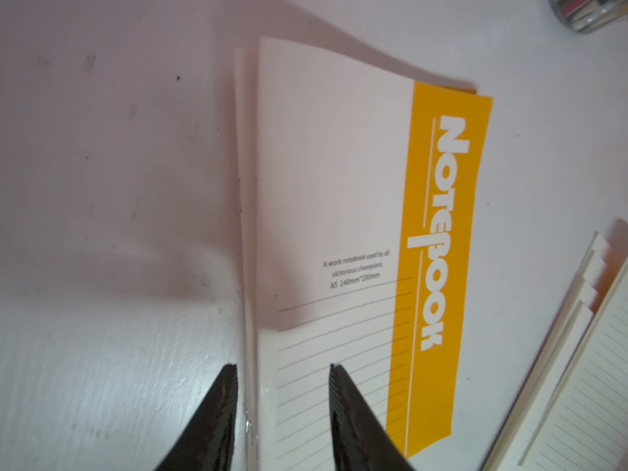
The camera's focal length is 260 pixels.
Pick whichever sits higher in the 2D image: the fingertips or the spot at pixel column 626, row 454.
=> The fingertips
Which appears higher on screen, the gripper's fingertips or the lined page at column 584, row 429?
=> The gripper's fingertips
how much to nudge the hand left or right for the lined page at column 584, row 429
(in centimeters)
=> 29.0 centimeters right
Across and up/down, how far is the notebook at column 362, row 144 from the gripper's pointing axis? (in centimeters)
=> 3.7 centimeters right; 6.7 centimeters up
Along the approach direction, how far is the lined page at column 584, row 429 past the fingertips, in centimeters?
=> About 8.2 centimeters
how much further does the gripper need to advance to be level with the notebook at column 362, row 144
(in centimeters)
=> About 6.4 centimeters
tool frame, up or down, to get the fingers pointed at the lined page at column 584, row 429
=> Down
